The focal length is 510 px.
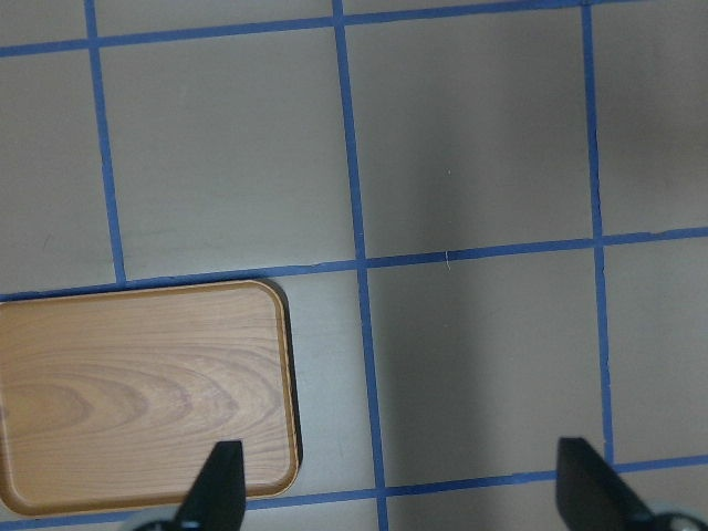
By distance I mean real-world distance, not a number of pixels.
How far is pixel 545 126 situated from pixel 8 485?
658mm

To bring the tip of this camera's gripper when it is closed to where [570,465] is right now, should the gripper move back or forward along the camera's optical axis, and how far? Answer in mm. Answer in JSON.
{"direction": "back", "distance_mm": 22}

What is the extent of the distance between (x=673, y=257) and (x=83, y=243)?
1.958 ft

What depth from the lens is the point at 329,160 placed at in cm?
51.1

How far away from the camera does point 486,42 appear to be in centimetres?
50.5

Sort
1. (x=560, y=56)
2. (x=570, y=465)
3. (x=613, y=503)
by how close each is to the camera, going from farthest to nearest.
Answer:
(x=560, y=56) → (x=570, y=465) → (x=613, y=503)

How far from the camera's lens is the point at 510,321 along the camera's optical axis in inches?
20.56

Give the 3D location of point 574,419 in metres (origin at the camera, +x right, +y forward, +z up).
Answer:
(0.224, 0.530, -0.161)

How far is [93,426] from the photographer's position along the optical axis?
52.2cm

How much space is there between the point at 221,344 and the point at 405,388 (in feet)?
0.631

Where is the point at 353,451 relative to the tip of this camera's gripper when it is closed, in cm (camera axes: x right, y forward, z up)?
(-1.7, 36.8, -13.5)

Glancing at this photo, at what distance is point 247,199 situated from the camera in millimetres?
512

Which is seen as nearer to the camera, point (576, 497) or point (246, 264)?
point (576, 497)

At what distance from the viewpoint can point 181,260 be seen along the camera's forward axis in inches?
20.29

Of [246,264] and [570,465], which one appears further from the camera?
[246,264]

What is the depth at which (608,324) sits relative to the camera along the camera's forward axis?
0.524m

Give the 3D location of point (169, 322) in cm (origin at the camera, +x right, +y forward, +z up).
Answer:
(-19.1, 51.7, -5.9)

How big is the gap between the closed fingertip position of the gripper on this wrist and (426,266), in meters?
0.367

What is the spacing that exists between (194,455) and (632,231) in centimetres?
50.2

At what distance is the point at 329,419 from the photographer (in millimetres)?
526

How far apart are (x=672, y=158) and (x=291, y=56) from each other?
1.295 ft

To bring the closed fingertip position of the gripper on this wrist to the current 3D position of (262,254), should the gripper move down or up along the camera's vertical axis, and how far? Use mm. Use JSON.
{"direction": "up", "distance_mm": 68}

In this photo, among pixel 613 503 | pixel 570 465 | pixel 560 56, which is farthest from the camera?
pixel 560 56

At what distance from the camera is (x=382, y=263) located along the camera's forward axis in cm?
51.8

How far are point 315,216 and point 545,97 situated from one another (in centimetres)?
25.8

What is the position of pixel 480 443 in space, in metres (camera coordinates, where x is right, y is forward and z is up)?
(0.126, 0.530, -0.185)

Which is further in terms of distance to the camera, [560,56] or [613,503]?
[560,56]
